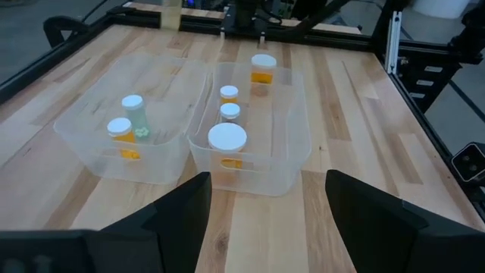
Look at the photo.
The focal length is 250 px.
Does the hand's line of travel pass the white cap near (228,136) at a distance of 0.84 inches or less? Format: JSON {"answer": false}
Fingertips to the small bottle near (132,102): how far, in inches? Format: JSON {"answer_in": 10.9}
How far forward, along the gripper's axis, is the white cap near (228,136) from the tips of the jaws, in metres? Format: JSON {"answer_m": 0.174}
